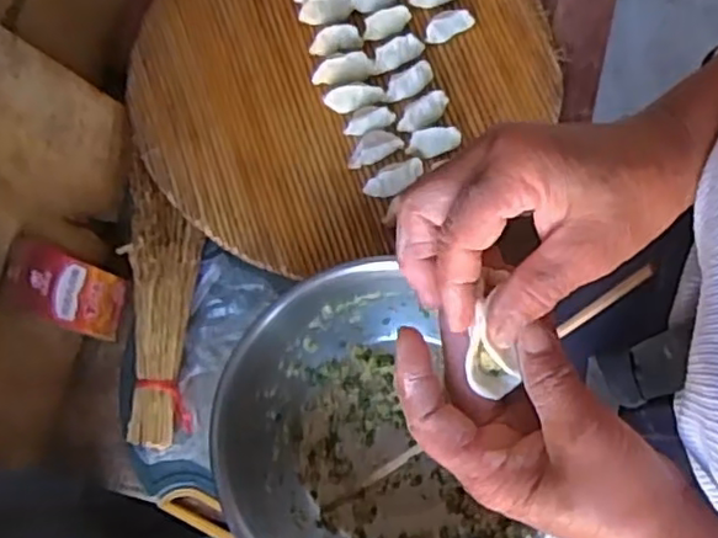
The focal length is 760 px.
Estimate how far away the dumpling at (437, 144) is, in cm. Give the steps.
Endpoints: (407, 146), (461, 138)
True span ≈ 5.0 cm
Apparent span = sqrt((461 - 407)^2 + (146 - 138)^2) = 55 px
Depth = focal length * true span / apparent span = 760 * 5.0 / 55 = 69.1 cm
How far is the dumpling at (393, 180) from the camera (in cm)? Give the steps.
Endpoints: (368, 196), (421, 159)
True span ≈ 5.8 cm
Apparent span = sqrt((421 - 368)^2 + (196 - 159)^2) = 65 px
Depth = focal length * true span / apparent span = 760 * 5.8 / 65 = 67.8 cm
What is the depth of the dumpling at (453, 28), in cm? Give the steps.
Endpoints: (425, 40), (472, 15)
True span ≈ 5.1 cm
Apparent span = sqrt((472 - 425)^2 + (40 - 15)^2) = 53 px
Depth = focal length * true span / apparent span = 760 * 5.1 / 53 = 73.1 cm
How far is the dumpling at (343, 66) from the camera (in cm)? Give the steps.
Endpoints: (312, 75), (375, 65)
True span ≈ 6.0 cm
Apparent span = sqrt((375 - 312)^2 + (75 - 65)^2) = 64 px
Depth = focal length * true span / apparent span = 760 * 6.0 / 64 = 71.2 cm
